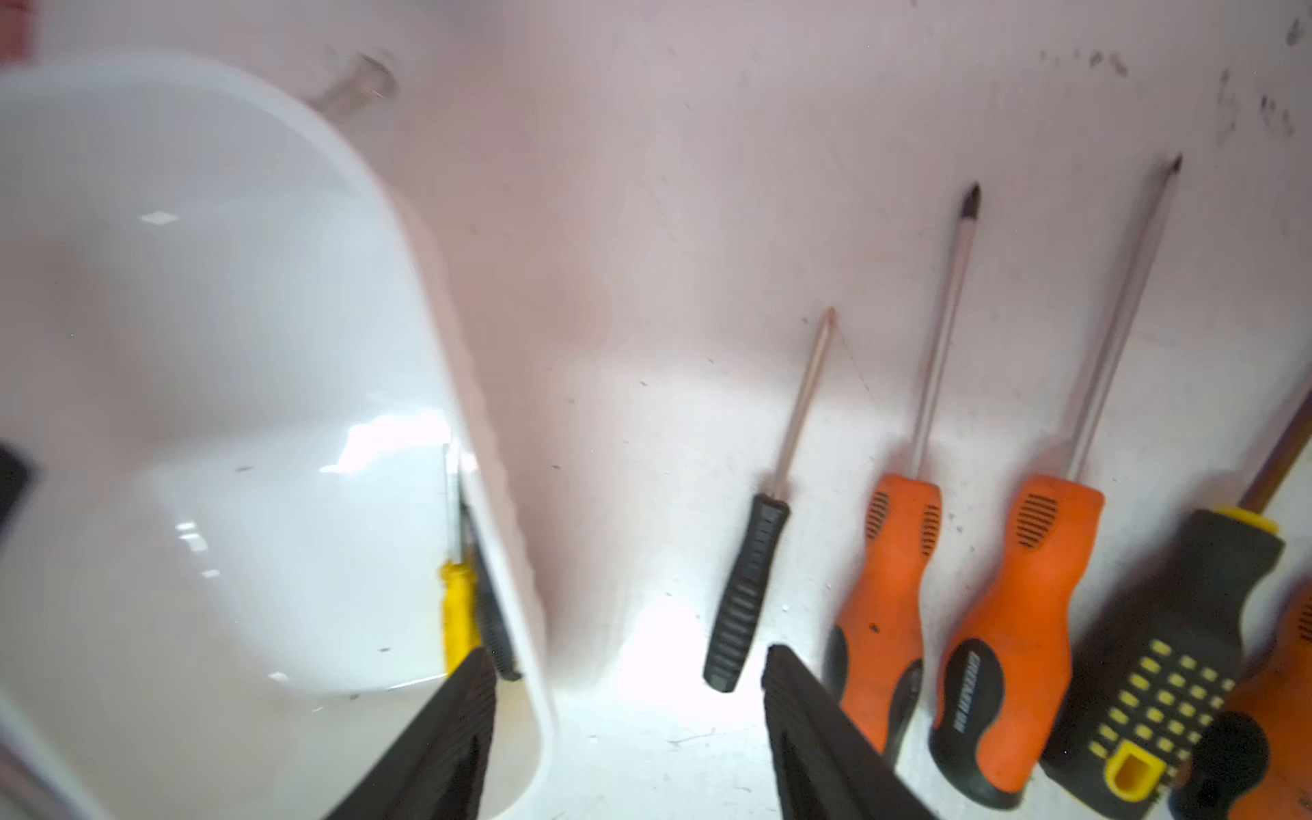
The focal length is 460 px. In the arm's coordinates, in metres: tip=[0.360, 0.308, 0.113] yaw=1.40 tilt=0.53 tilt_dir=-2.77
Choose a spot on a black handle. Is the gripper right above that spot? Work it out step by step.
Black handle: at (745, 590)
Going straight down, the gripper lands at: (714, 538)
Offset right in the image ~ 0.014 m
Offset up in the image ~ -0.013 m
Image right, in the arm's axes = (cos(yaw), sin(yaw)) = (cos(1.40), sin(1.40)) = (0.170, 0.985)
Image up, in the arm's axes = (-sin(yaw), cos(yaw)) = (-0.985, 0.170)
Move = offset right * image right + offset up * image up = 0.014 * (0.170, 0.985) + (-0.013) * (-0.985, 0.170) = (0.015, 0.012) m
New position = tip + move = (0.360, 0.308) + (0.015, 0.012) = (0.375, 0.320) m
Length of the move = sqrt(0.015**2 + 0.012**2) = 0.019 m
Lined up (within 0.02 m)? 0.019 < 0.02, so yes
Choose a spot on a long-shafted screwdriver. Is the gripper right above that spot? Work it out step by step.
Long-shafted screwdriver: at (1004, 676)
Going straight down, the gripper lands at: (714, 538)
Offset right in the image ~ 0.094 m
Offset up in the image ~ -0.025 m
Image right, in the arm's axes = (cos(yaw), sin(yaw)) = (cos(1.40), sin(1.40)) = (0.170, 0.985)
Image up, in the arm's axes = (-sin(yaw), cos(yaw)) = (-0.985, 0.170)
Move = offset right * image right + offset up * image up = 0.094 * (0.170, 0.985) + (-0.025) * (-0.985, 0.170) = (0.041, 0.088) m
New position = tip + move = (0.360, 0.308) + (0.041, 0.088) = (0.401, 0.396) m
Length of the move = sqrt(0.041**2 + 0.088**2) = 0.097 m
Lined up (within 0.02 m)? 0.097 >= 0.02, so no
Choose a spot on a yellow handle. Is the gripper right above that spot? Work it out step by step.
Yellow handle: at (458, 573)
Going straight down, the gripper lands at: (714, 538)
Offset right in the image ~ -0.105 m
Offset up in the image ~ -0.016 m
Image right, in the arm's axes = (cos(yaw), sin(yaw)) = (cos(1.40), sin(1.40)) = (0.170, 0.985)
Image up, in the arm's axes = (-sin(yaw), cos(yaw)) = (-0.985, 0.170)
Move = offset right * image right + offset up * image up = -0.105 * (0.170, 0.985) + (-0.016) * (-0.985, 0.170) = (-0.002, -0.106) m
New position = tip + move = (0.360, 0.308) + (-0.002, -0.106) = (0.358, 0.202) m
Length of the move = sqrt((-0.002)**2 + (-0.106)**2) = 0.106 m
Lined up (within 0.02 m)? 0.106 >= 0.02, so no
